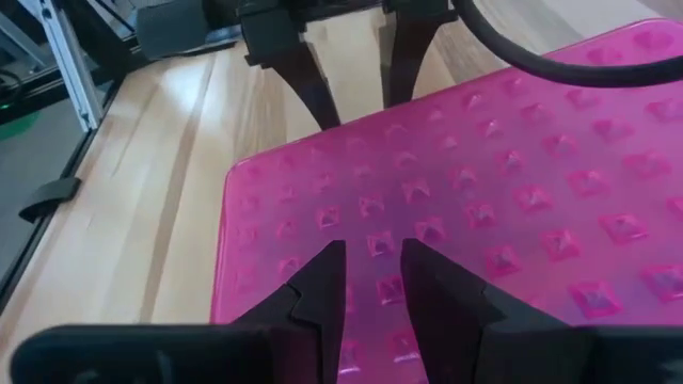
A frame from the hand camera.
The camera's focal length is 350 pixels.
camera range to the surface at x=434, y=321: 7.9 centimetres
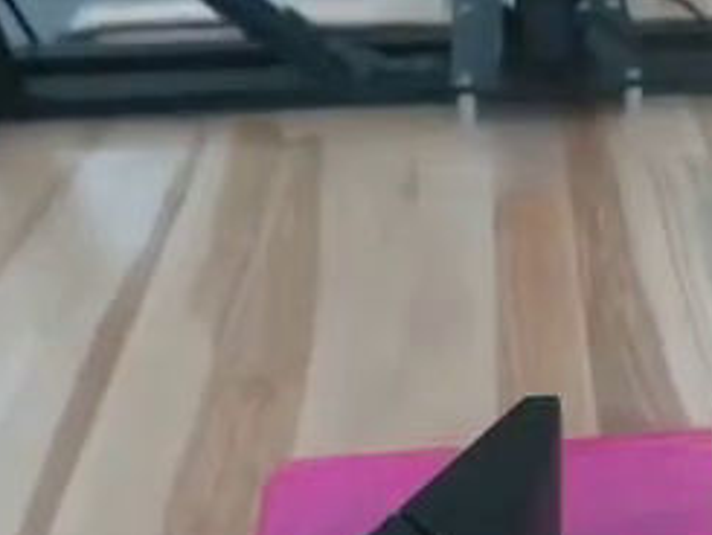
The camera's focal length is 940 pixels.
camera range to the surface at x=402, y=103: 63.2 centimetres
